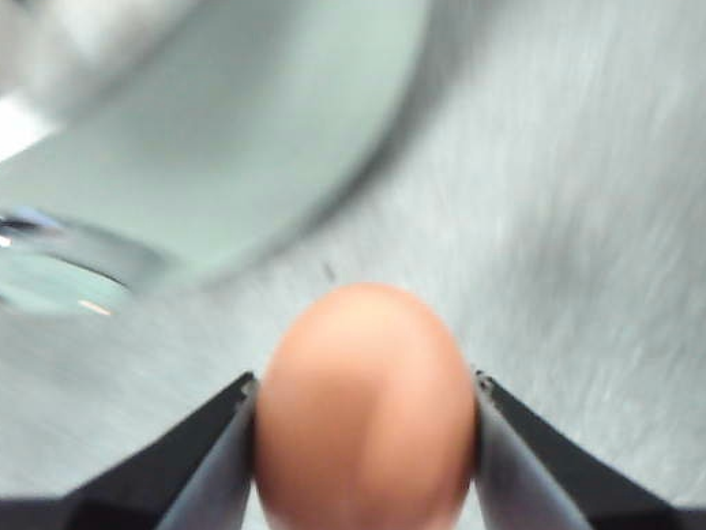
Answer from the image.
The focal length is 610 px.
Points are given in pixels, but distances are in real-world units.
The point at 663,514 is how far from the point at 519,11?
Somewhere around 22.8 centimetres.

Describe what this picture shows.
A gripper holds a brown egg above a blurry grey surface, with a pale green rounded object and something shiny at the upper left.

Looking from the camera, how much further away is the point at 226,337 than the point at 151,68?
by 12.7 centimetres

What's the distance from my viewpoint to the egg at 364,424?
Depth: 9.9 centimetres.

Between the egg at 364,424 and the point at 646,401, what's the distance?
The distance is about 15.5 centimetres.

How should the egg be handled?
Hold it gently with light, even pressure and set it down slowly so the shell doesn't crack.

